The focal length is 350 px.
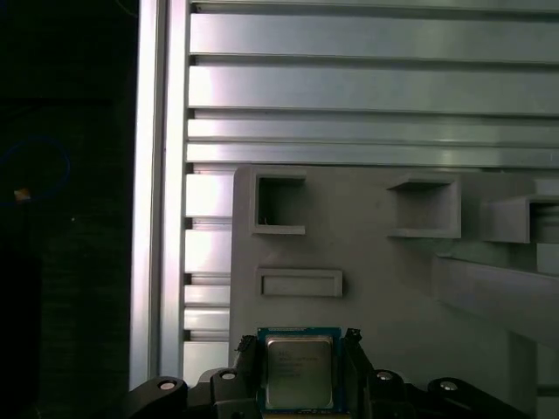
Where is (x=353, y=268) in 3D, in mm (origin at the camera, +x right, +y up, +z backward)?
(53, -38, -243)

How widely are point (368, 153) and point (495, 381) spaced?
0.607 feet

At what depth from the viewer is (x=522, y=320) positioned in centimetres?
15.8

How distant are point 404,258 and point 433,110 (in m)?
0.112

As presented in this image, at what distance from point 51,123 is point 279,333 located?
1.237 meters

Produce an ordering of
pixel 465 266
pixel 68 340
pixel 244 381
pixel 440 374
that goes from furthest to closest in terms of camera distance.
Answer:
pixel 68 340
pixel 440 374
pixel 465 266
pixel 244 381

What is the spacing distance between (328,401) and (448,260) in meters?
0.130

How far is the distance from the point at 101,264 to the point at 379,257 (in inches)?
41.42

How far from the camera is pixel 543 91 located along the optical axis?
25.7 centimetres

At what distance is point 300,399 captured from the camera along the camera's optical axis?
0.492ft

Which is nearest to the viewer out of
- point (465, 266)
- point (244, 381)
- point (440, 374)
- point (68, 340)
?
point (244, 381)

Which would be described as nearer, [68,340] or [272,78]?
[272,78]

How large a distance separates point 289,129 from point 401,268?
12.8 centimetres

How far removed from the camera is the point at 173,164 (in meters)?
0.250

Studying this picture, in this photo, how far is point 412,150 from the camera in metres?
0.254

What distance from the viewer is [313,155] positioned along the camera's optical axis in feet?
0.827

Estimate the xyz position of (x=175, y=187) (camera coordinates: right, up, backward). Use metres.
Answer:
(-0.074, 0.019, -0.250)

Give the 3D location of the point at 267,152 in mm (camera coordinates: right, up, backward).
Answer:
(-8, 45, -252)

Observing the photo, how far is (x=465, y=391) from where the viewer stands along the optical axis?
105 millimetres

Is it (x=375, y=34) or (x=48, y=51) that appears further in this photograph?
(x=48, y=51)

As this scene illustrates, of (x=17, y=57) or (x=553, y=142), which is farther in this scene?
(x=17, y=57)

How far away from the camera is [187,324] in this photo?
247 mm

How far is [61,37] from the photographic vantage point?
110.1 cm
